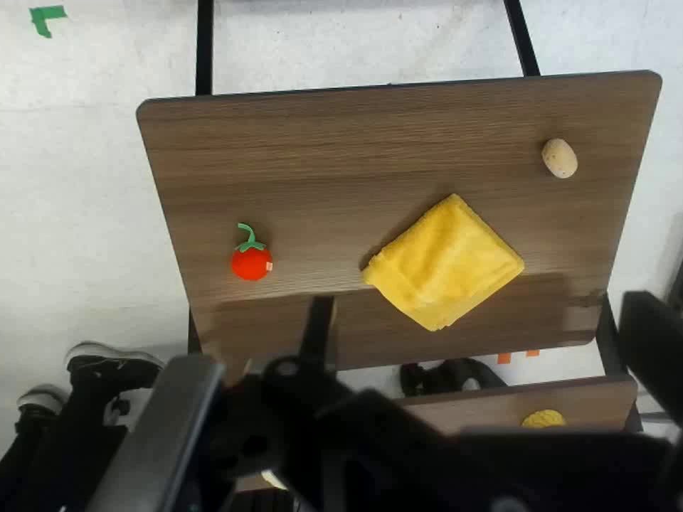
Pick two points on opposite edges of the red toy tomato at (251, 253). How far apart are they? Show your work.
True span ~ 7.1 cm
Endpoints: (251, 227), (251, 280)
Apparent span = 280 - 227 = 53 px
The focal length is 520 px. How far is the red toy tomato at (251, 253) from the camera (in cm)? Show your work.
Depth = focal length * true span / apparent span = 520 * 7.1 / 53 = 69.7 cm
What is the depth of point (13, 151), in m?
1.26
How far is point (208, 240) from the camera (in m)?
0.68
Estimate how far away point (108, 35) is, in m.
1.15
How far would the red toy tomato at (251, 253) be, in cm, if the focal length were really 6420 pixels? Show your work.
Depth = focal length * true span / apparent span = 6420 * 7.1 / 53 = 860.0 cm
